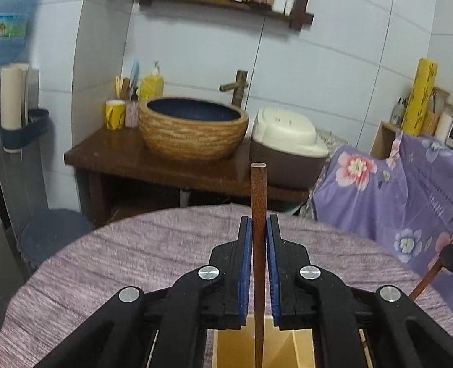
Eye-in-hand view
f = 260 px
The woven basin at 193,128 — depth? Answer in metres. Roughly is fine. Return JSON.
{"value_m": 0.70}
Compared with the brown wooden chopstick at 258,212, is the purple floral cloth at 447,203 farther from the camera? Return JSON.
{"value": true}
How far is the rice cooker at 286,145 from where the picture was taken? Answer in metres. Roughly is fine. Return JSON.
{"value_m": 0.66}
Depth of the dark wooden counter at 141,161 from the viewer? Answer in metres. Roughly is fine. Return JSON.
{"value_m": 0.75}
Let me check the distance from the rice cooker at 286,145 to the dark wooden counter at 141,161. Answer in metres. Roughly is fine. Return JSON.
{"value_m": 0.43}
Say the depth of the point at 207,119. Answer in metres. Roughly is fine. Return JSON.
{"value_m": 0.98}
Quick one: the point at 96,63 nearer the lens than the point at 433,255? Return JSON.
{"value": false}
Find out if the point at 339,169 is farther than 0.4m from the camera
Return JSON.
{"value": true}
